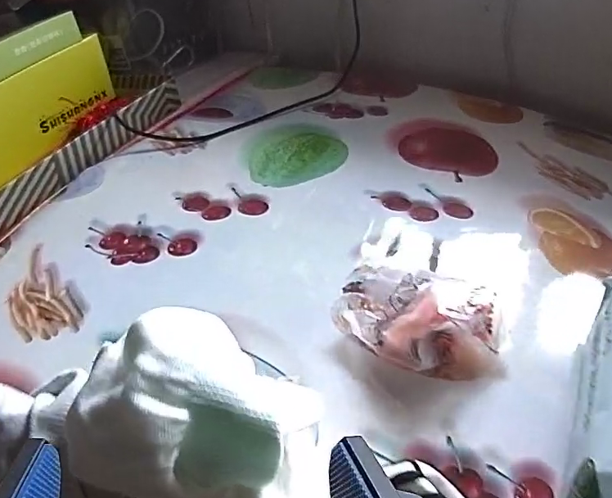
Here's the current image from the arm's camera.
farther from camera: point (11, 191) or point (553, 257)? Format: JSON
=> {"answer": "point (11, 191)"}
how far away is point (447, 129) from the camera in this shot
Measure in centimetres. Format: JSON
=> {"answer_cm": 43.0}
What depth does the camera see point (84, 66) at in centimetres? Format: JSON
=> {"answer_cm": 47.1}
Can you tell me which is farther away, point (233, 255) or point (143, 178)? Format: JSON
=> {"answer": "point (143, 178)"}
